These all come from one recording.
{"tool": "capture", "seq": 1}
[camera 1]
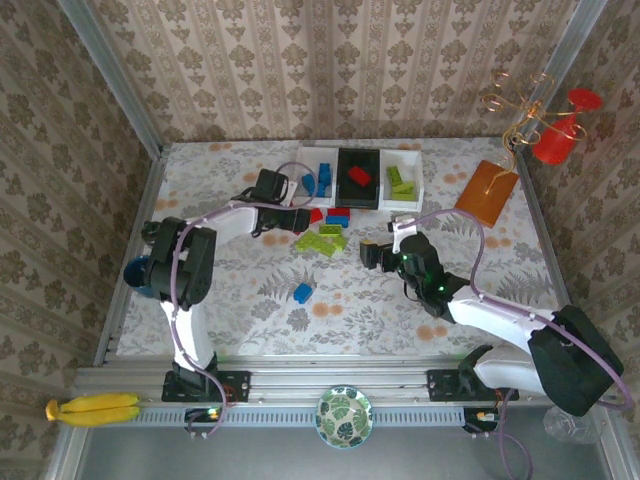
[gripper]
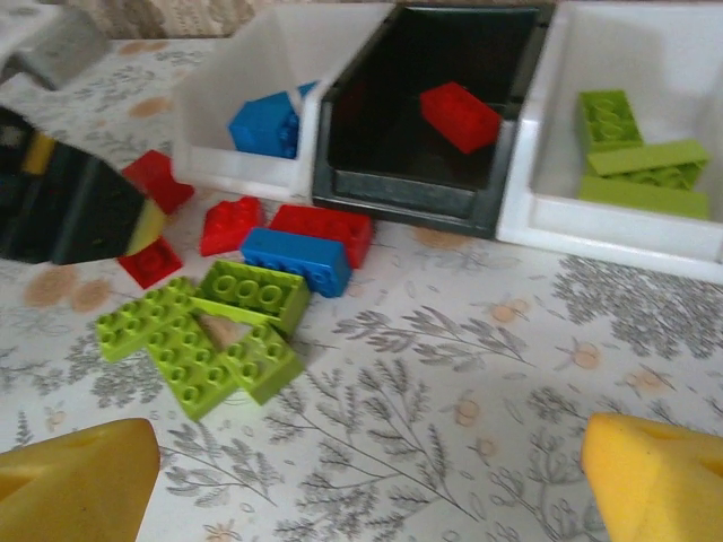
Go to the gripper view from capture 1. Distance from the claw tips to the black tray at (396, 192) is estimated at 20 cm.
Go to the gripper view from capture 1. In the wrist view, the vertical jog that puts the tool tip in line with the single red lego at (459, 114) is 4 cm up.
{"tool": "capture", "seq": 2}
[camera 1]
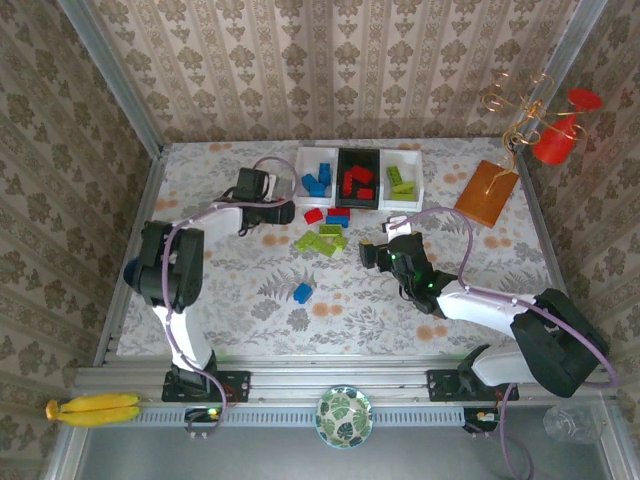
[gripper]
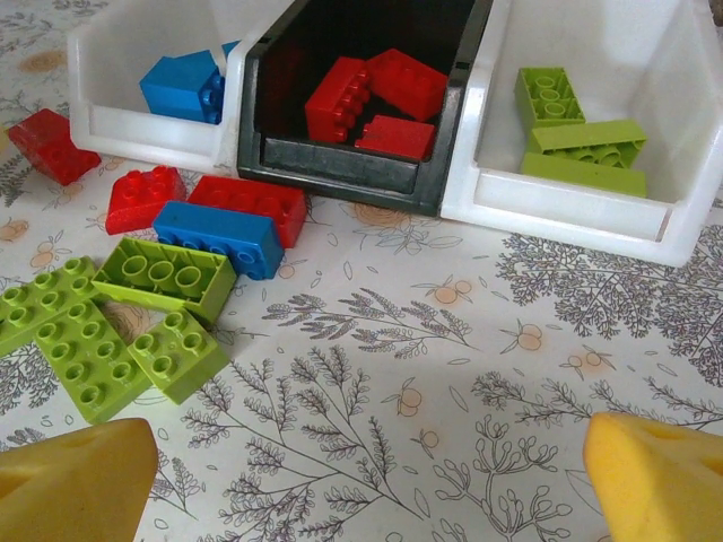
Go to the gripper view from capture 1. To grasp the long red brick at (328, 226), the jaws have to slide left.
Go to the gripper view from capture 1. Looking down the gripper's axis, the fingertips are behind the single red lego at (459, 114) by 28 cm.
